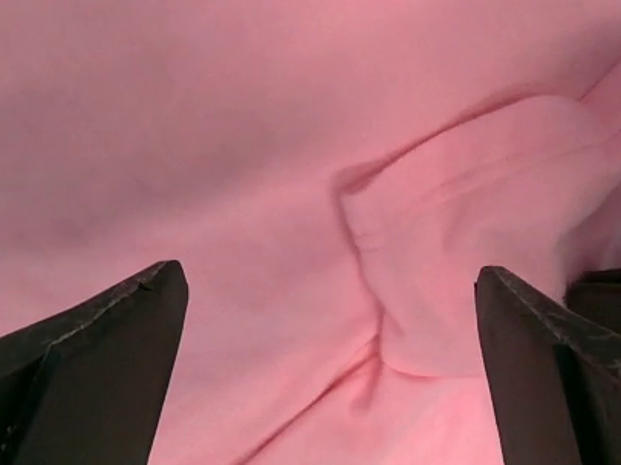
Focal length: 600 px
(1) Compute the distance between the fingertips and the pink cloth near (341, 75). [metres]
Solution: 0.086 meters
